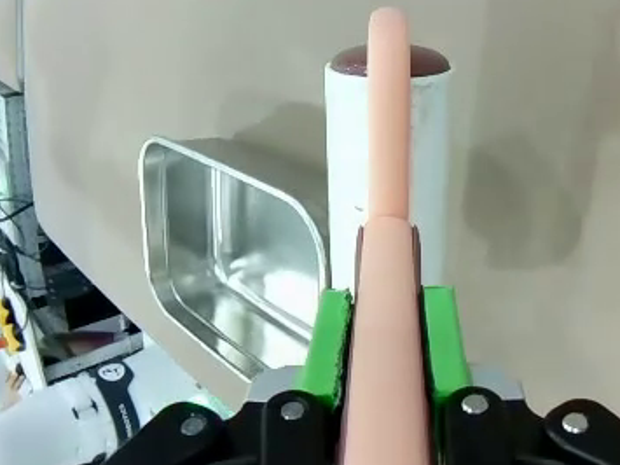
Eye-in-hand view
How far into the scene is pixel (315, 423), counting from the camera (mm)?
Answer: 107
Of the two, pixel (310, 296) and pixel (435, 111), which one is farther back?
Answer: pixel (310, 296)
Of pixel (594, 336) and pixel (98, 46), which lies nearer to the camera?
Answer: pixel (594, 336)
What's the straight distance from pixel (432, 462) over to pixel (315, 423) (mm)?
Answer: 22
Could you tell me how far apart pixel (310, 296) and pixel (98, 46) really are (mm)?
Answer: 350
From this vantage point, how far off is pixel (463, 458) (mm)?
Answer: 96
